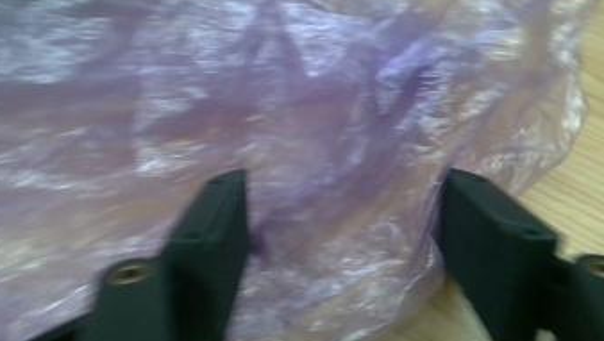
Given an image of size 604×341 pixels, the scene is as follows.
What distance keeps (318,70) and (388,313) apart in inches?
2.91

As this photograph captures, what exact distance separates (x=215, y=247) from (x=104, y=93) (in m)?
0.082

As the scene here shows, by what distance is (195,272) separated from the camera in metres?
0.065

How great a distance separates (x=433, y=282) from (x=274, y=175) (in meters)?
0.045

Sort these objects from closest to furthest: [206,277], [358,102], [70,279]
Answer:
[206,277]
[70,279]
[358,102]

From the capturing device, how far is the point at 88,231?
9.4 centimetres

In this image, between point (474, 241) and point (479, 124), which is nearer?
point (474, 241)

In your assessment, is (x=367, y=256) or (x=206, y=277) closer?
(x=206, y=277)

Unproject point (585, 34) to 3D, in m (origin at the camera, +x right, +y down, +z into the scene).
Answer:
(0.112, -0.054, 0.150)

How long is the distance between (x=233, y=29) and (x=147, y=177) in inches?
2.79

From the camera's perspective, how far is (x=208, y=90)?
120mm

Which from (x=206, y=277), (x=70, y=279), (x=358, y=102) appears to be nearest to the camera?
(x=206, y=277)

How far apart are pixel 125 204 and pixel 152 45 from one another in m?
0.069

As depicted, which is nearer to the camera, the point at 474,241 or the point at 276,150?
the point at 474,241

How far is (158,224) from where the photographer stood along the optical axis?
3.71 inches

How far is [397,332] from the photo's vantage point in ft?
0.310

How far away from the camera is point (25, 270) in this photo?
0.292 feet

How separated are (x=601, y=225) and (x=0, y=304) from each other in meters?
0.154

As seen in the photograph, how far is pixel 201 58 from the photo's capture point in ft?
0.432

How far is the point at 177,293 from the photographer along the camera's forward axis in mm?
66

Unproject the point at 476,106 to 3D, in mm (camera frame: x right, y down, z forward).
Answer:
(49, -18, 109)

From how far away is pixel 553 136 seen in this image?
107 mm

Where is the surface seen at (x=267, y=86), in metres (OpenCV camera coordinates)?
(-0.011, -0.026, 0.119)
